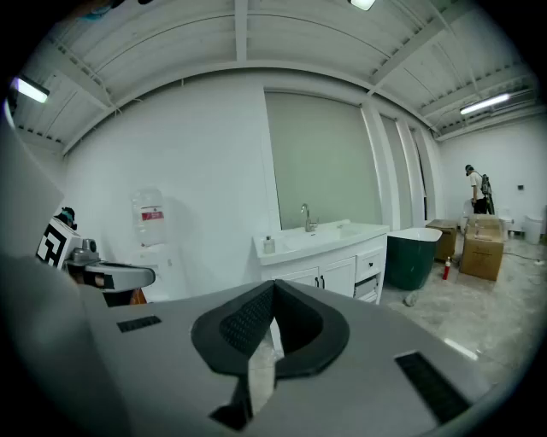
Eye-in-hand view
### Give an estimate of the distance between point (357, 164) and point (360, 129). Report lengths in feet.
2 feet

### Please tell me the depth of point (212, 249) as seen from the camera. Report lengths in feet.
4 feet

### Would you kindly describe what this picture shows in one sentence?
A wide-angle view of a room with a sink on a cabinet, a dark green tub, cardboard boxes and a person standing in the background, with part of a grey and black device in the foreground.

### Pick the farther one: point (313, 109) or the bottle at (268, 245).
point (313, 109)

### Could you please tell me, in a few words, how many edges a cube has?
Twelve edges

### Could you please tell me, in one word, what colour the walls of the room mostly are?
White

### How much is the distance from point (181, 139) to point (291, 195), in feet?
4 feet

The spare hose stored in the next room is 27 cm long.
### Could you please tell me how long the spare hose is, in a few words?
27 cm

